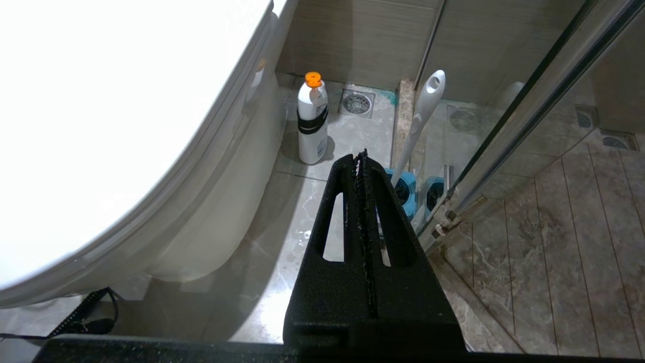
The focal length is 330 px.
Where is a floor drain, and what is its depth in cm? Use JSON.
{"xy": [357, 104], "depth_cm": 96.3}
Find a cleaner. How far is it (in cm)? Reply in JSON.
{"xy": [312, 95], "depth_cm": 64.5}
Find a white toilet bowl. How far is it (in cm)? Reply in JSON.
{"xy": [142, 126], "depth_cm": 36.2}
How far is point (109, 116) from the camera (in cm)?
36.5
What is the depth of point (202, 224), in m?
0.57
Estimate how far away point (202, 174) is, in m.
0.40
